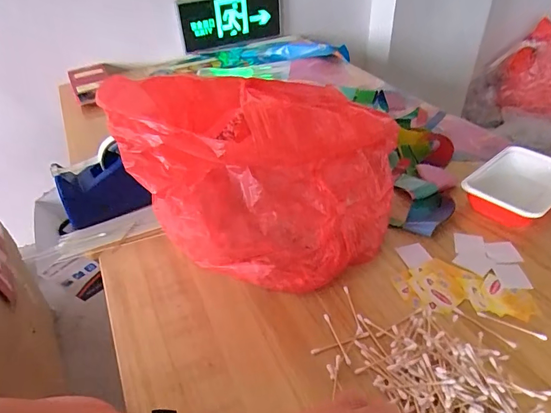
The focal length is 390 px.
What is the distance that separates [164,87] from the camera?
0.48 metres

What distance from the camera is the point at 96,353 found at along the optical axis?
1.12 metres

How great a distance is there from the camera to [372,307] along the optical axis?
0.48m

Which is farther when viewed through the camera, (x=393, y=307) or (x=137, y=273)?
(x=137, y=273)

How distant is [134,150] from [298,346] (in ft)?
0.95

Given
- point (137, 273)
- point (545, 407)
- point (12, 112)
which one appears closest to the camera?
point (545, 407)

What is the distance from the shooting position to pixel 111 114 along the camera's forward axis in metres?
0.41

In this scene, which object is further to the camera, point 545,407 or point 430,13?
point 430,13

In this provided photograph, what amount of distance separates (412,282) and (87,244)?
0.47 meters

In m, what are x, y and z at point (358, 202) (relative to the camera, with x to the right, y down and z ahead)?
(0.107, -0.005, 0.503)

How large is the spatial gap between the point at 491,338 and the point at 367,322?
0.14 meters

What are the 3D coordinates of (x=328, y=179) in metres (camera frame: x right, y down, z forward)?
(0.068, -0.034, 0.502)

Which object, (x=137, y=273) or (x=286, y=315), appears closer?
(x=286, y=315)

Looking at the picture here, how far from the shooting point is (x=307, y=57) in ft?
3.61

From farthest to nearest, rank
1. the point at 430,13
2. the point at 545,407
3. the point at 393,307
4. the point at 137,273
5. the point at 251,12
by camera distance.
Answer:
the point at 430,13
the point at 251,12
the point at 137,273
the point at 393,307
the point at 545,407

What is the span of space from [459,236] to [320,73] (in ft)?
1.96

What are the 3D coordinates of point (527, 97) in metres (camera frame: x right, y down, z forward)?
(0.981, -0.424, 1.562)

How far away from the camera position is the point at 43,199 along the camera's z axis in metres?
0.74

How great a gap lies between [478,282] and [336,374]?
0.23m

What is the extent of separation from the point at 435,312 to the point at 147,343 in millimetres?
352

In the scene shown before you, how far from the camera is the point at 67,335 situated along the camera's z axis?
1108 millimetres

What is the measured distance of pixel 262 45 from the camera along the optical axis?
47.81 inches

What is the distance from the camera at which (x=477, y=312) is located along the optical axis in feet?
1.53
